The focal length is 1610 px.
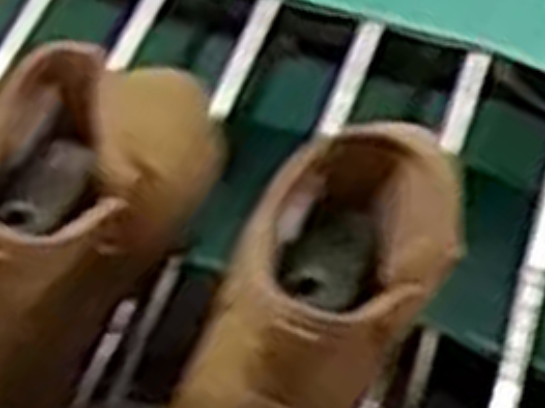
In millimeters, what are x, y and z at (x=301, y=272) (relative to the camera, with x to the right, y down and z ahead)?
(13, 32, 756)

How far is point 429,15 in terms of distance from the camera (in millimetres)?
1249

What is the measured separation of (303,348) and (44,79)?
17.6 cm

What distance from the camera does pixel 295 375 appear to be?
72.3cm

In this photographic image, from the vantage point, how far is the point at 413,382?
134.9 centimetres

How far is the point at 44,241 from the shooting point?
720 millimetres

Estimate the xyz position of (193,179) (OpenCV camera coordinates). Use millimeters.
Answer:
(-43, -14, 882)

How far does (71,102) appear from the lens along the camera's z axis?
0.775 meters

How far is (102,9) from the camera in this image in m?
1.140

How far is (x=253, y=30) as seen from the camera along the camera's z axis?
3.618 ft

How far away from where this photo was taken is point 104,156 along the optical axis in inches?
30.66

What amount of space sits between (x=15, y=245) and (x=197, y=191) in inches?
7.84

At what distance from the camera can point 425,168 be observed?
30.46 inches

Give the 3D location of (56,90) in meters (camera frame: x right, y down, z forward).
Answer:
(-0.102, -0.055, 0.765)
